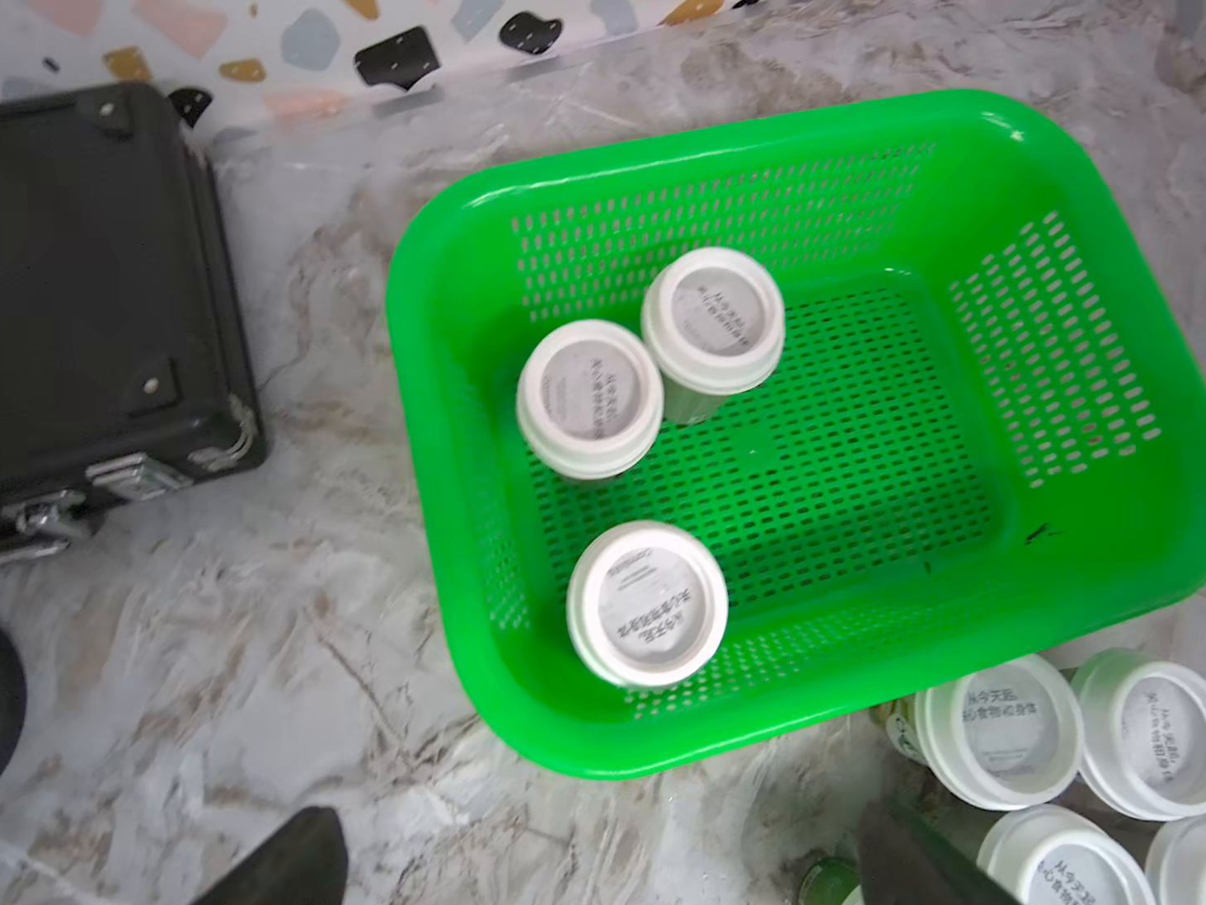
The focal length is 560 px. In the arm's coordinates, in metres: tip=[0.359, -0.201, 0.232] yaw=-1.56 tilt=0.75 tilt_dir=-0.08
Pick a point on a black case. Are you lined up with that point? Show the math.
Black case: at (6, 284)
Spot straight below the gripper: (571, 746)
Offset right in the image ≈ -0.281 m
Offset up in the image ≈ 0.199 m
Image right, in the arm's axes = (cos(yaw), sin(yaw)) = (cos(-1.56), sin(-1.56)) = (0.011, -1.000)
Image up, in the arm's axes = (-sin(yaw), cos(yaw)) = (1.000, 0.011)
Move = offset right · image right + offset up · image up = -0.281 · (0.011, -1.000) + 0.199 · (1.000, 0.011) = (0.196, 0.283) m
New position = tip + move = (0.359, -0.201) + (0.196, 0.283) = (0.555, 0.082) m
Distance to move = √(0.196² + 0.283²) = 0.344 m
Lined up (within 0.02 m)? 0.344 ≥ 0.02, so no
